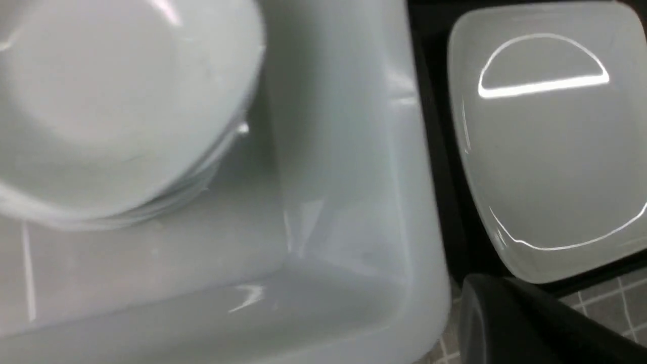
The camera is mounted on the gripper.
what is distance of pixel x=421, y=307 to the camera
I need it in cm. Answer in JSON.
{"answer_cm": 19.3}

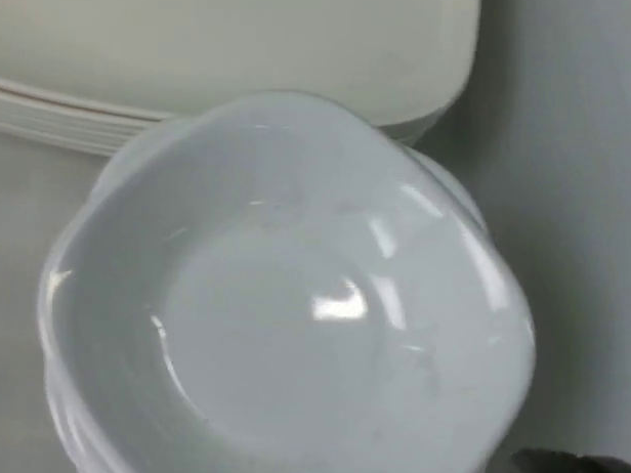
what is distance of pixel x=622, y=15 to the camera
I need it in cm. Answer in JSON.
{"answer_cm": 33.2}

